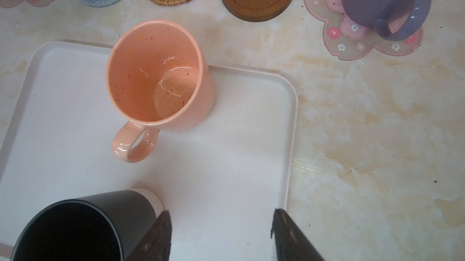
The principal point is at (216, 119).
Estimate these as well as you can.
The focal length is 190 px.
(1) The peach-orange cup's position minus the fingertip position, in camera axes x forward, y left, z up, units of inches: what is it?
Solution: (6.2, 3.1, 3.1)
